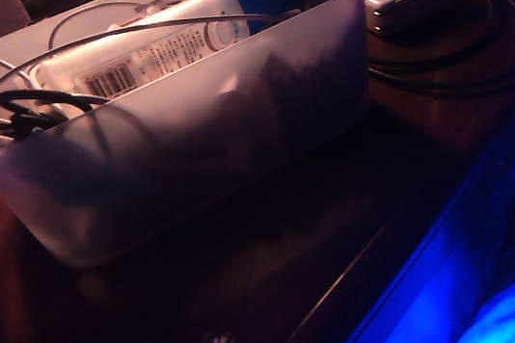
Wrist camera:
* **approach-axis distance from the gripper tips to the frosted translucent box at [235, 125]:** 5.8 in
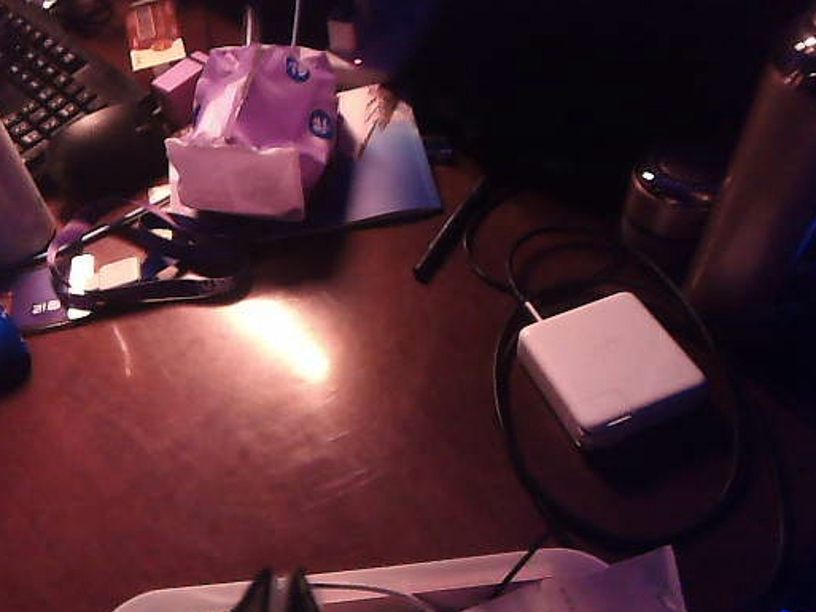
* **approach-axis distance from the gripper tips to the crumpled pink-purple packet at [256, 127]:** 17.2 in
